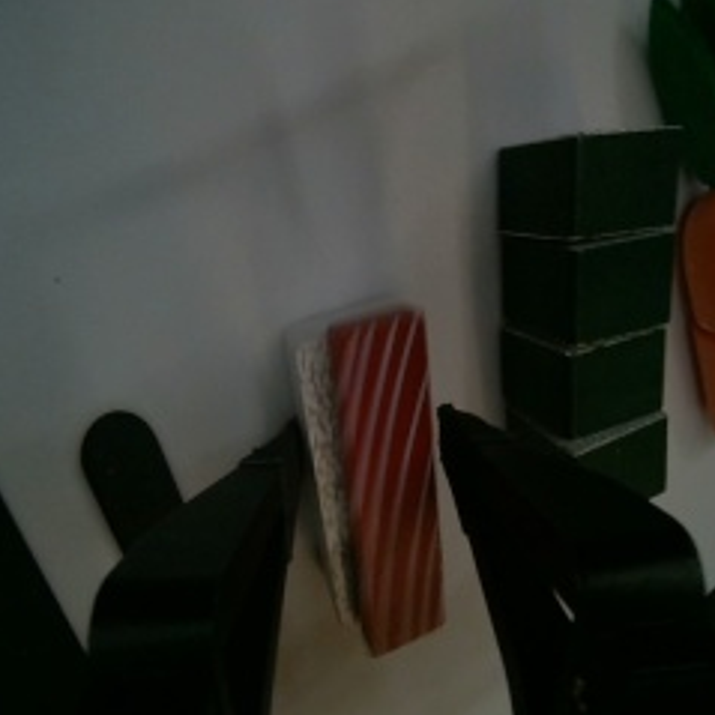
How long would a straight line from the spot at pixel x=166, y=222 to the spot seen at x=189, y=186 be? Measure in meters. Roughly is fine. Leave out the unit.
0.01
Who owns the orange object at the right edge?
Can't tell from the photo
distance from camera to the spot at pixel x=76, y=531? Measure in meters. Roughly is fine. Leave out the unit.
0.14
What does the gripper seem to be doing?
It seems to be grasping or placing a red-striped block with a speckled white layer.
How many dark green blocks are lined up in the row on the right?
Four blocks
